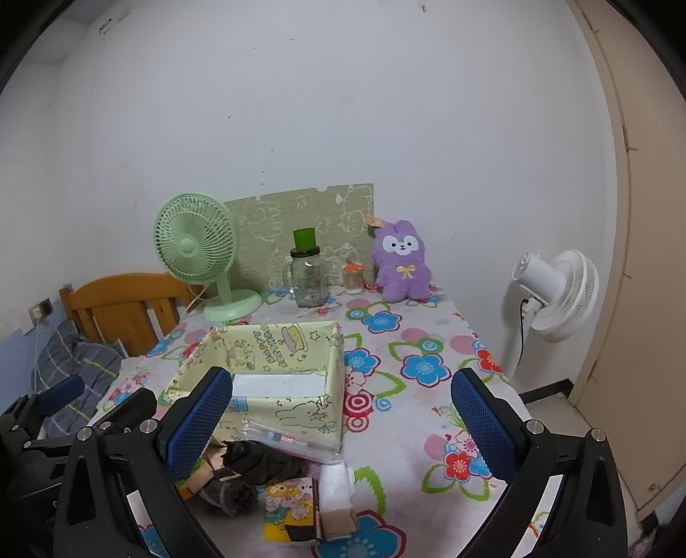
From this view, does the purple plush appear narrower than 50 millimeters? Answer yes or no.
no

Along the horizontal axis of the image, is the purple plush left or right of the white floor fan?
left

